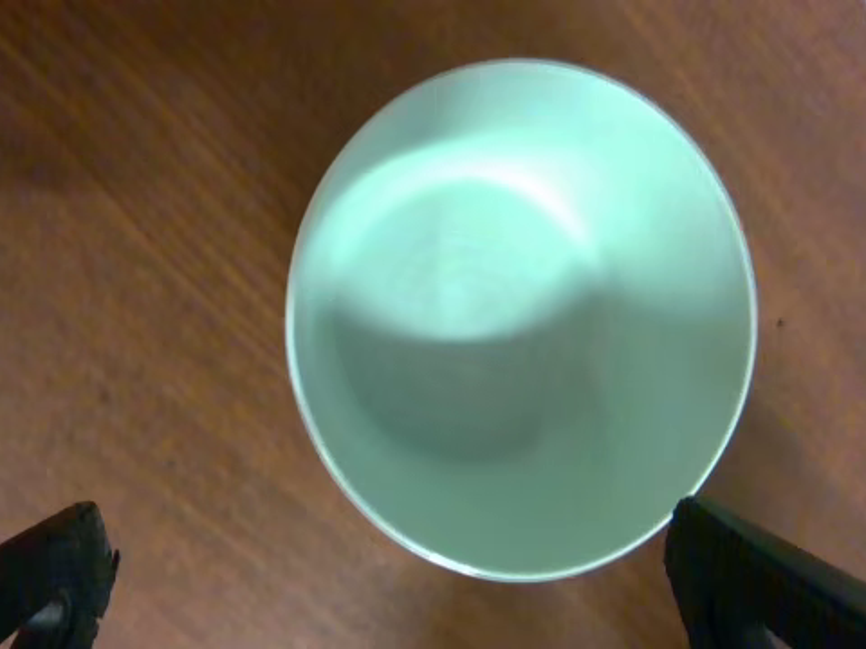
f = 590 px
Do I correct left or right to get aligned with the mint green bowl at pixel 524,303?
right
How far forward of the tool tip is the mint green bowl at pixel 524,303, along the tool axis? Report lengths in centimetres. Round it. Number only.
10
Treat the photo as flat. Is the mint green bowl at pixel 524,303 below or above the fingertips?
above
